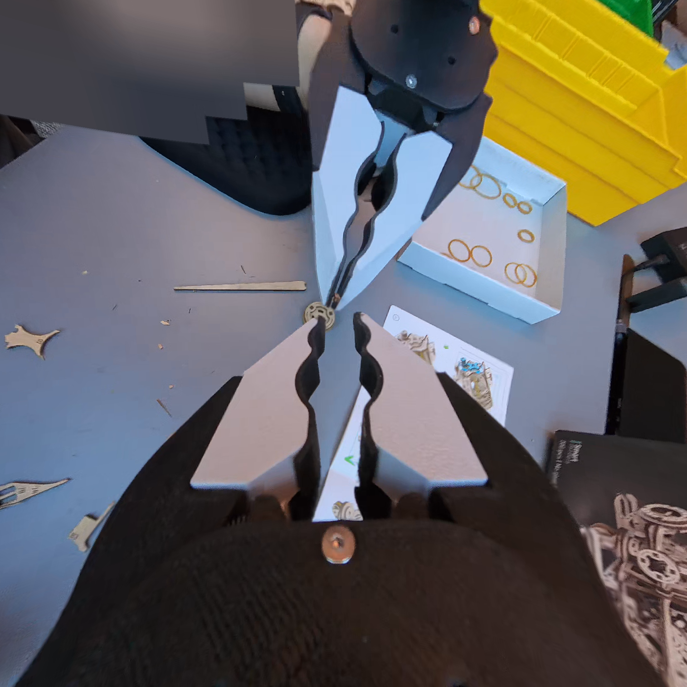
Work out how far point (591, 586) is from the camera's viewpoint. I need it in centimetres. A rough figure will do. Leave out the unit.
Answer: 5
At what distance from the camera does point (2, 175) appear in centimetres? A rough figure will do. Leave out the unit.
Answer: 22
Determine whether point (585, 148) is positioned farther from the camera than point (657, 598). Answer yes or no.
Answer: Yes
What depth would a depth sensor at the camera report for point (613, 90) in centimetres? A rough figure will do. Leave out the unit.
Answer: 40
